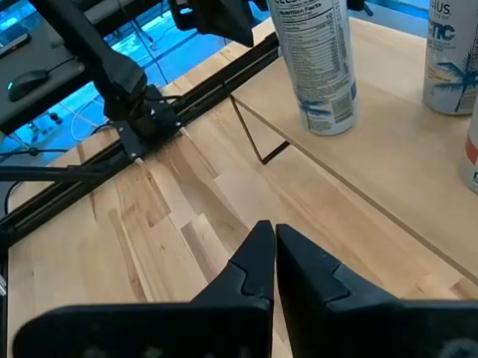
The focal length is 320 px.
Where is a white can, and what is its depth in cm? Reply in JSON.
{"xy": [311, 20], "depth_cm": 23.6}
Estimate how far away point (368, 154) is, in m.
0.30
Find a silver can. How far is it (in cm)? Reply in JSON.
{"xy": [461, 18], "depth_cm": 22.3}
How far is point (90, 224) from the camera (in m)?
0.59
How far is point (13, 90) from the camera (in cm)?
89.0
